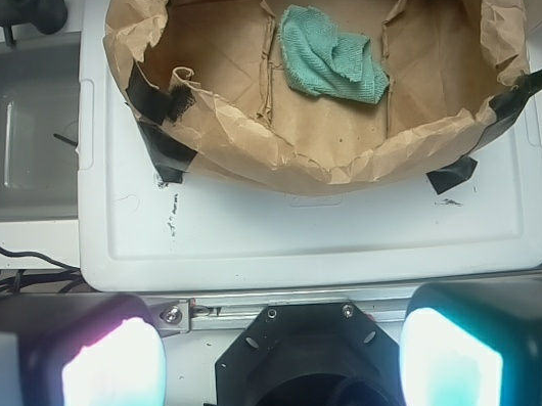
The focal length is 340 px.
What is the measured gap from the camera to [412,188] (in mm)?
281

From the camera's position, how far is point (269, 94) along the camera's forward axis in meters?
0.279

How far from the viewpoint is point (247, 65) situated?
11.20 inches

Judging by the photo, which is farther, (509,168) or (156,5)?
(509,168)

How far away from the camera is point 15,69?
12.90 inches

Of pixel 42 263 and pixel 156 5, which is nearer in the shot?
pixel 156 5

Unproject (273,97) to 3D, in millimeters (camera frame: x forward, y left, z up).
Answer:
(284, -2, 89)

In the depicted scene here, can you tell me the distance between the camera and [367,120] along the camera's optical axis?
0.282 metres

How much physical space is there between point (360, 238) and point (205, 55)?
8.04 inches

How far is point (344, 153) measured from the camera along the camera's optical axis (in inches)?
11.06

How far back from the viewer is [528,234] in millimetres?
277

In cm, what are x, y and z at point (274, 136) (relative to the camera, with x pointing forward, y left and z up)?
(15.8, -0.2, 3.1)

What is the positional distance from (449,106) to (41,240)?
0.378 m

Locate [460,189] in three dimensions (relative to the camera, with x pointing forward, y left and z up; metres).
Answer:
(0.280, -0.160, 0.011)

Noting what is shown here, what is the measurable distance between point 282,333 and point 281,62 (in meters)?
0.220

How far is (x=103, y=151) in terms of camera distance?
0.930 ft

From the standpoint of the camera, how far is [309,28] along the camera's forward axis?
10.82 inches

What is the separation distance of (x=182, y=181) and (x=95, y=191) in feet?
0.249

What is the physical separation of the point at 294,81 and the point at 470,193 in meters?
0.176

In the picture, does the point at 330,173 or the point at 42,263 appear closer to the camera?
the point at 330,173

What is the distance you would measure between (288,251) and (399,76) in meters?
0.175
